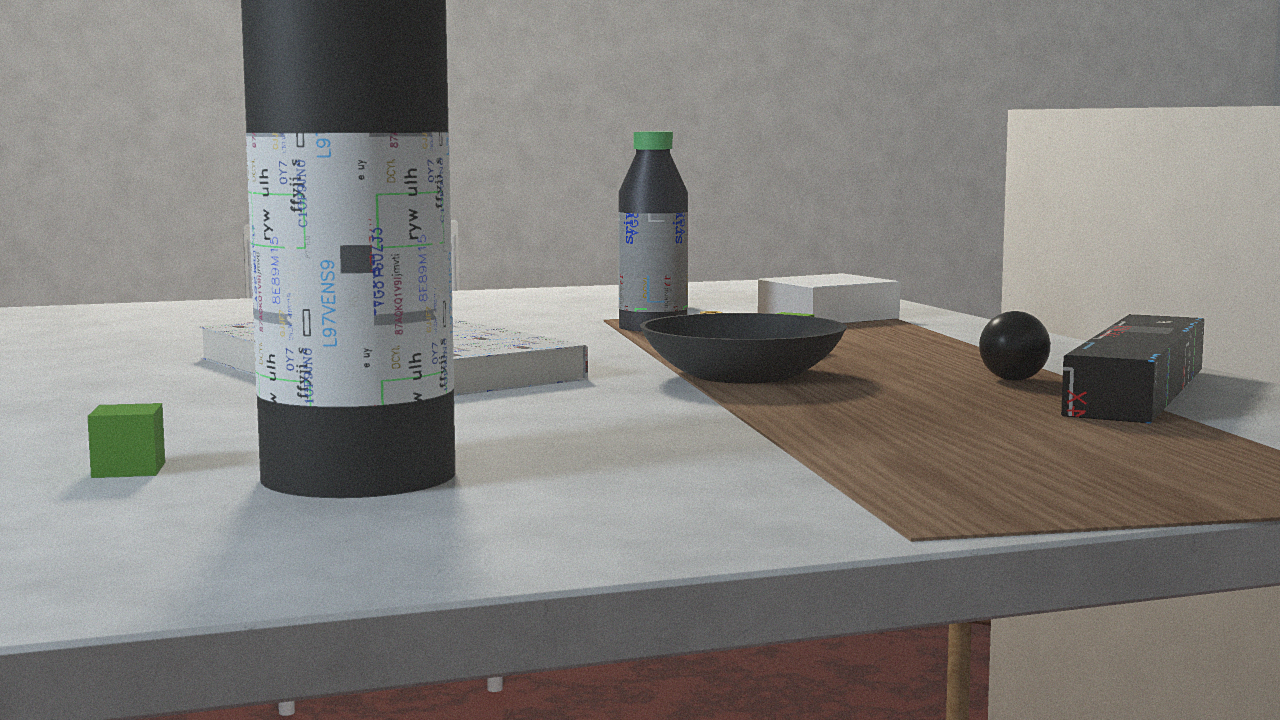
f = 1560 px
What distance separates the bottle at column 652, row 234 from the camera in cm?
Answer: 117.2
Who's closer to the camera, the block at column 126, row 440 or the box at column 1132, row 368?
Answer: block
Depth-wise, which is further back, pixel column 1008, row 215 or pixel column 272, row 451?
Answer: pixel column 1008, row 215
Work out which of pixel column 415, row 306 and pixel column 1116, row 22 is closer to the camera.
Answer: pixel column 415, row 306
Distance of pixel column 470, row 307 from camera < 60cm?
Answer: No
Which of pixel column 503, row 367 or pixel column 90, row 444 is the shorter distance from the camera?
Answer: pixel column 90, row 444
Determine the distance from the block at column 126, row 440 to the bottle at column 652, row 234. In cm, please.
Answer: 54.1
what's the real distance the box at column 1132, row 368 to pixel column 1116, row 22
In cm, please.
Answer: 415.8
